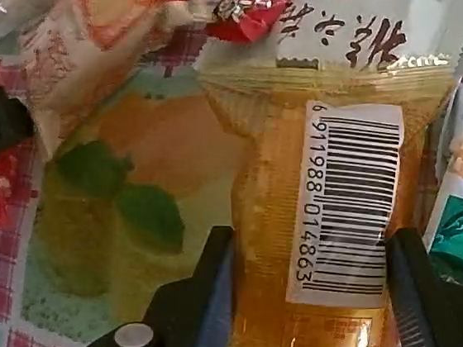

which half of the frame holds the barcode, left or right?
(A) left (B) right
(B)
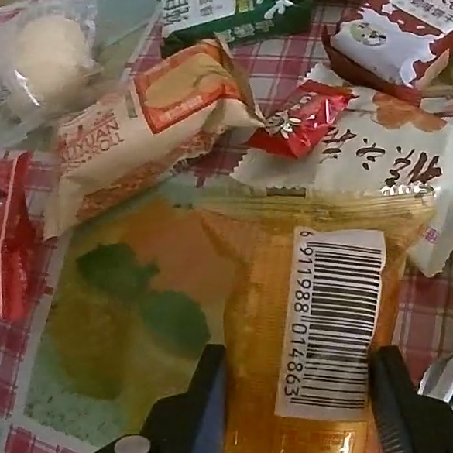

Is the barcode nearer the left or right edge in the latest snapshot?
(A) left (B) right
(B)
